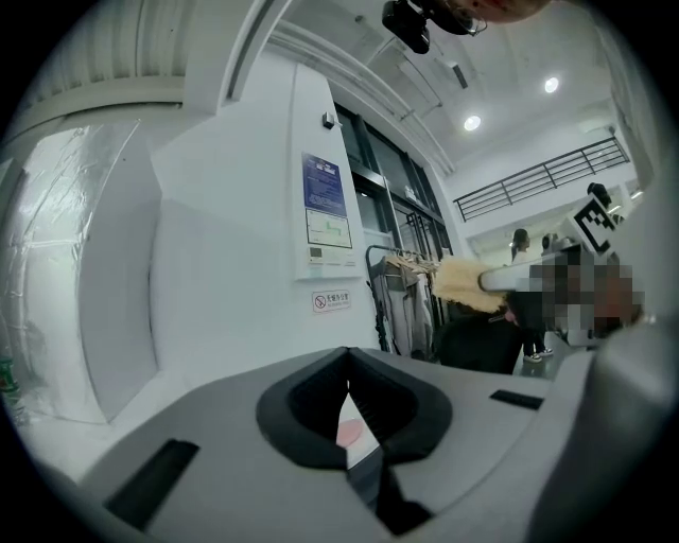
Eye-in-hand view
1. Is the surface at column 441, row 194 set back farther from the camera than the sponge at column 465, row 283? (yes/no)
yes
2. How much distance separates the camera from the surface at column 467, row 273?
16.6 cm
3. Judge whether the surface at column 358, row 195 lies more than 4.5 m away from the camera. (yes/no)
no
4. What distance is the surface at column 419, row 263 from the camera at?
126.9 cm
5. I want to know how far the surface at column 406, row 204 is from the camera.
245.0 cm
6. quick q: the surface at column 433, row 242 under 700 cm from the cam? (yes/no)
yes
